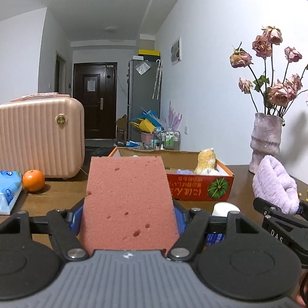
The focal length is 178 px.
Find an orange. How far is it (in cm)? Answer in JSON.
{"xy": [33, 180], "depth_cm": 40.8}
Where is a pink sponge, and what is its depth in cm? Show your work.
Position in the image: (127, 201)
Edge pixels: (83, 205), (173, 203)
Span in pixels = sqrt((173 - 83)^2 + (205 - 203)^2) = 90 px
Physical span: about 6.6 cm
Depth = focal length * physical span / span in pixels = 178 * 6.6 / 90 = 13.1 cm
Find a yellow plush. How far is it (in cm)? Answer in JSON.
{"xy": [205, 161], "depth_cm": 48.1}
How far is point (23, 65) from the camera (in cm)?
215.1
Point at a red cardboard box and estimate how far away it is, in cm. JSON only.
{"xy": [198, 188], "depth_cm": 39.7}
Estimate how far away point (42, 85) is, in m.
2.469
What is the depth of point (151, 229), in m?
0.110
